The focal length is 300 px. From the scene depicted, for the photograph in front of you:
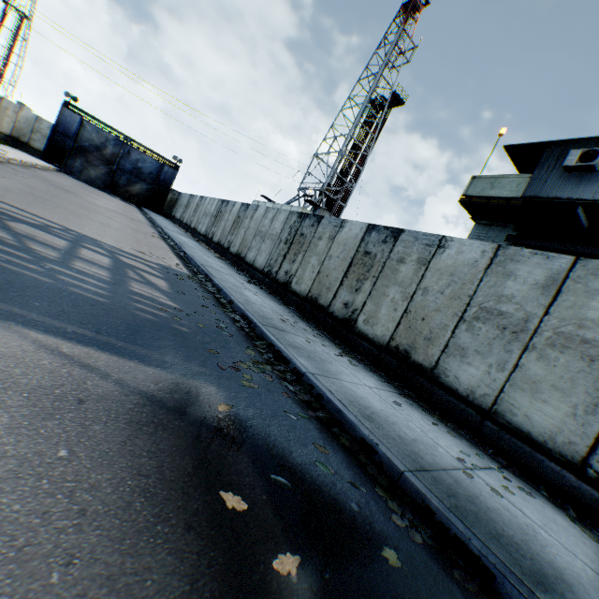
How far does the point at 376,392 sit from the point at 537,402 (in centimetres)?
240

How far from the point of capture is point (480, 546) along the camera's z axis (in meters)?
2.31

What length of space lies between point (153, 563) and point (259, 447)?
122 centimetres

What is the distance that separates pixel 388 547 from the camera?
2145 mm

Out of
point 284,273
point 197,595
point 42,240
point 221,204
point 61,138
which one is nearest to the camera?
point 197,595

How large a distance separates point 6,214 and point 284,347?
232 inches

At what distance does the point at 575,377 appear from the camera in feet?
14.4

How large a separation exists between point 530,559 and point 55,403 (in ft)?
12.5

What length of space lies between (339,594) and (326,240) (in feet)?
30.4

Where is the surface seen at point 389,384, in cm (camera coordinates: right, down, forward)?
(188, 176, 624)

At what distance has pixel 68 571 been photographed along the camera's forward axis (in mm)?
1208

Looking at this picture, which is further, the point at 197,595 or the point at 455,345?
the point at 455,345

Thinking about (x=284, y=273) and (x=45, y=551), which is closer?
(x=45, y=551)

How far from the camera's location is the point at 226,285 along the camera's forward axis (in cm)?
855

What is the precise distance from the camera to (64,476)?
156 centimetres

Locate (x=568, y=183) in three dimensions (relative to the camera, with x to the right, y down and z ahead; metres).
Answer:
(7.51, -3.23, 8.36)

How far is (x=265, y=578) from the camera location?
154cm

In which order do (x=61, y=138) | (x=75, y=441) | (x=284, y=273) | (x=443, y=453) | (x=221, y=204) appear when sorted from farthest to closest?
(x=61, y=138) → (x=221, y=204) → (x=284, y=273) → (x=443, y=453) → (x=75, y=441)

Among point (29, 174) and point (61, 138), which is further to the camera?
point (61, 138)

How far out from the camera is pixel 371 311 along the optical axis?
7.69 m

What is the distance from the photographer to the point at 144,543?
143 cm

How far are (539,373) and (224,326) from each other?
523cm

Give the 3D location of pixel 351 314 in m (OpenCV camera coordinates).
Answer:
(1.42, 0.42, 8.16)
